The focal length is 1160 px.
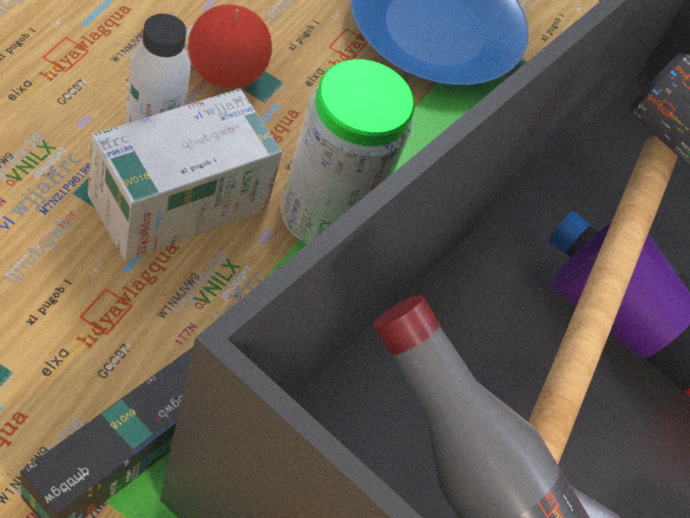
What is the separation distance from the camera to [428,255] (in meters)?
0.853

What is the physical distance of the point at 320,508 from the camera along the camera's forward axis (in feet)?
1.963

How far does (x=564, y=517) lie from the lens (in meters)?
0.597

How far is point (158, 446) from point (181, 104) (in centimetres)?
26.7

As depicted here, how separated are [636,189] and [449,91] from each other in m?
0.275

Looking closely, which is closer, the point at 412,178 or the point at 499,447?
the point at 499,447

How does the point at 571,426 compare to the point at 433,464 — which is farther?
the point at 433,464

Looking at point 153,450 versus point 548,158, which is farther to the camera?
point 548,158

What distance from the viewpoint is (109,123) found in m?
0.920

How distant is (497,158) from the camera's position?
2.663 feet

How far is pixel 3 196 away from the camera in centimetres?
86.3

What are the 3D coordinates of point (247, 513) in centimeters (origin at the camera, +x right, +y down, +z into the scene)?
(-5.6, 14.6, 67.1)

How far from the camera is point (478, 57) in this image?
103.8 cm

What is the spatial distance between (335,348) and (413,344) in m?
0.236

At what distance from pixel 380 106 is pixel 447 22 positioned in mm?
293

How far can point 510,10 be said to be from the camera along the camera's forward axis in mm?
1063

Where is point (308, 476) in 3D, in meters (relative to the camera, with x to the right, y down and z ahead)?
(-0.018, 0.109, 0.586)

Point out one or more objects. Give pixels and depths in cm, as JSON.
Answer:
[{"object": "box", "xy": [182, 173], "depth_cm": 81.7}, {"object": "jar", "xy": [346, 144], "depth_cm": 79.0}]
